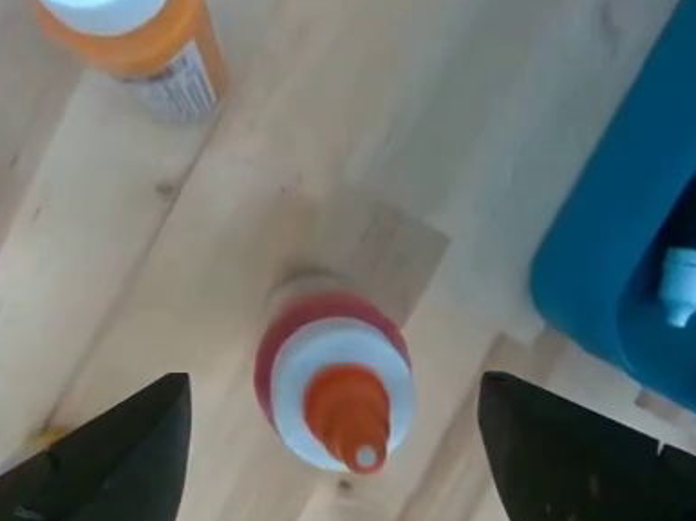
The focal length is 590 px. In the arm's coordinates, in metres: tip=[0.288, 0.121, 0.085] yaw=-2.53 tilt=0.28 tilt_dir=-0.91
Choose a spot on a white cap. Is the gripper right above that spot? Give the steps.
White cap: pixel (125, 26)
Going straight down, the gripper lands at: (348, 406)
Gap right in the image ≈ -0.042 m
Gap up in the image ≈ 0.071 m
Image right, in the arm's axes = (cos(yaw), sin(yaw)) = (cos(-2.53), sin(-2.53)) = (-0.819, -0.574)
Image up, in the arm's axes = (-sin(yaw), cos(yaw)) = (0.574, -0.819)
Move = gap right · image right + gap up · image up = -0.042 · (-0.819, -0.574) + 0.071 · (0.574, -0.819) = (0.075, -0.034) m
Target = tip + move = (0.288, 0.121) + (0.075, -0.034) = (0.363, 0.087) m
Length of the move = √(0.075² + (-0.034)²) = 0.082 m
Lined up (within 0.02 m)? 0.082 ≥ 0.02, so no
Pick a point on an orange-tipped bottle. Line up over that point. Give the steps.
Orange-tipped bottle: pixel (335, 384)
Going straight down, the gripper lands at: (348, 406)
Gap right in the image ≈ -0.003 m
Gap up in the image ≈ 0.006 m
Image right, in the arm's axes = (cos(yaw), sin(yaw)) = (cos(-2.53), sin(-2.53)) = (-0.819, -0.574)
Image up, in the arm's axes = (-sin(yaw), cos(yaw)) = (0.574, -0.819)
Move = gap right · image right + gap up · image up = -0.003 · (-0.819, -0.574) + 0.006 · (0.574, -0.819) = (0.006, -0.003) m
Target = tip + move = (0.288, 0.121) + (0.006, -0.003) = (0.294, 0.118) m
Length of the move = √(0.006² + (-0.003)²) = 0.007 m
Lined up before the move (within 0.02 m)? 0.007 < 0.02, so yes
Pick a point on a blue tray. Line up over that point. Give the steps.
Blue tray: pixel (602, 292)
Going straight down, the gripper lands at: (348, 406)
Gap right in the image ≈ 0.071 m
Gap up in the image ≈ 0.019 m
Image right, in the arm's axes = (cos(yaw), sin(yaw)) = (cos(-2.53), sin(-2.53)) = (-0.819, -0.574)
Image up, in the arm's axes = (-sin(yaw), cos(yaw)) = (0.574, -0.819)
Move = gap right · image right + gap up · image up = 0.071 · (-0.819, -0.574) + 0.019 · (0.574, -0.819) = (-0.047, -0.056) m
Target = tip + move = (0.288, 0.121) + (-0.047, -0.056) = (0.241, 0.065) m
Length of the move = √((-0.047)² + (-0.056)²) = 0.073 m
Lined up before the move (within 0.02 m)? 0.073 ≥ 0.02, so no
